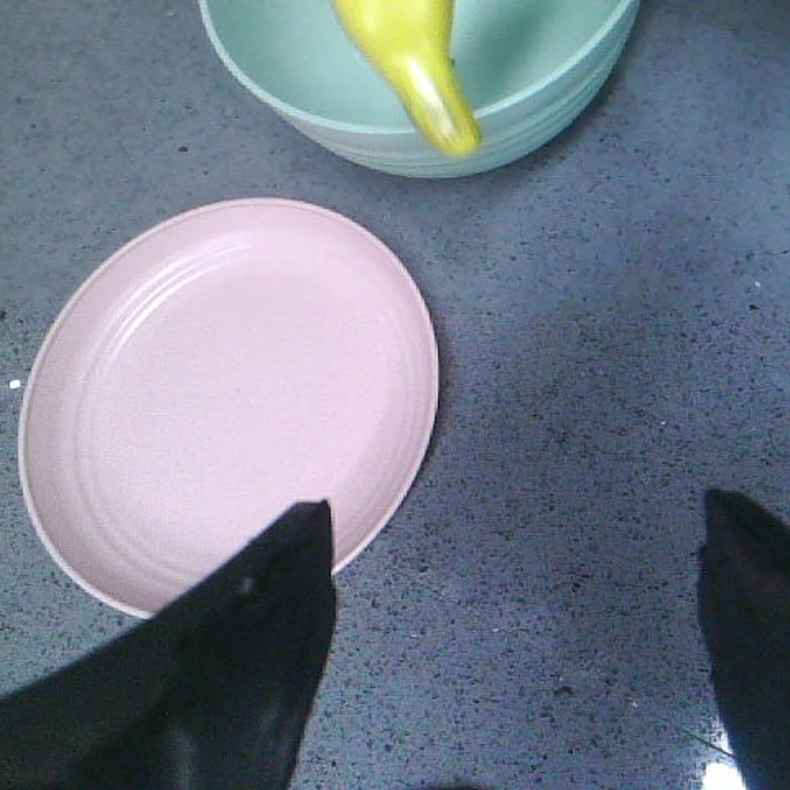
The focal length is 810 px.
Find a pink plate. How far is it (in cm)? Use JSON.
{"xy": [237, 371], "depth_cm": 39.0}
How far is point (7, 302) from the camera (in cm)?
42.9
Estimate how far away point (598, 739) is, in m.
0.319
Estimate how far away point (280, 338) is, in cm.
39.2
